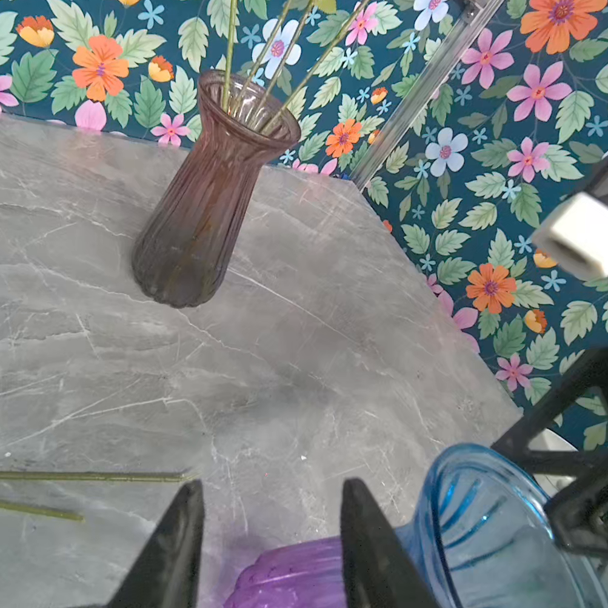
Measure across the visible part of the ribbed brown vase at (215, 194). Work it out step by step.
True span ~ 23.0 cm
Opposite edges: (172, 306), (257, 86)
Span in pixels = sqrt((257 - 172)**2 + (306 - 86)**2) = 236 px
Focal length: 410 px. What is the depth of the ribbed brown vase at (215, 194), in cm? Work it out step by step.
Depth = focal length * true span / span in pixels = 410 * 23.0 / 236 = 40.0 cm
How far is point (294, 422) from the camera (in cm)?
43.7
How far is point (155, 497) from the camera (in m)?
0.32
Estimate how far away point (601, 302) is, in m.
0.65
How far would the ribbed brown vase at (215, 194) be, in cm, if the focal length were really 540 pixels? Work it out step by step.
Depth = focal length * true span / span in pixels = 540 * 23.0 / 236 = 52.6 cm
